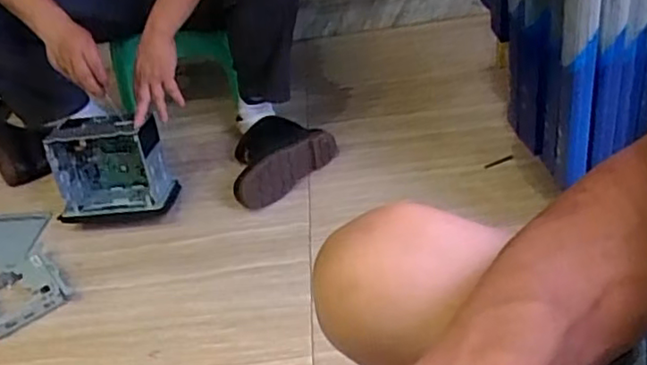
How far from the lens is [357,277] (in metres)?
0.38

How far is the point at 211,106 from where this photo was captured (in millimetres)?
1373

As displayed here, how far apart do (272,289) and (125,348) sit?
0.776 feet

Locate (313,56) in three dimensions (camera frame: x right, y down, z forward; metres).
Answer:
(-0.024, -0.293, 1.482)

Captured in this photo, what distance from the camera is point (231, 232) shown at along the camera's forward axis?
3.659ft

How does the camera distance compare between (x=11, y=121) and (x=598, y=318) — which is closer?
(x=598, y=318)

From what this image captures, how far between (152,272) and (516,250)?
837 millimetres

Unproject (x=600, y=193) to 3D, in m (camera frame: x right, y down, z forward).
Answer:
(0.151, 0.006, 0.347)

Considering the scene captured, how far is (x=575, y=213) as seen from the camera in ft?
1.11

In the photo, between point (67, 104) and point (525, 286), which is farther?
point (67, 104)

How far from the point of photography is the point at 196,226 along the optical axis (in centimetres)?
112.6

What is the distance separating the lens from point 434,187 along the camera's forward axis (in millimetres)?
1147

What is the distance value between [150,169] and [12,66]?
0.29 metres

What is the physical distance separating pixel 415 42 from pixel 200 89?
20.09 inches

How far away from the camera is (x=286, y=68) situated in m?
1.39

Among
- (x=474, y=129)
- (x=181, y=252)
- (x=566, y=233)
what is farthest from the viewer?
(x=474, y=129)

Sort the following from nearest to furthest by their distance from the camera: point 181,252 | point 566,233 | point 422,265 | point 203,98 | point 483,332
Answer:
point 483,332 → point 566,233 → point 422,265 → point 181,252 → point 203,98

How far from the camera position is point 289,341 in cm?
91.6

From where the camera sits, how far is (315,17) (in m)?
1.50

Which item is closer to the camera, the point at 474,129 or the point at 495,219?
the point at 495,219

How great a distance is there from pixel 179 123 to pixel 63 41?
1.314 ft

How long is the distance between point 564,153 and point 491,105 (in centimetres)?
38.4

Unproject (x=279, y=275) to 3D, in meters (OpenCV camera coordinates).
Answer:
(-0.072, 0.151, 1.025)
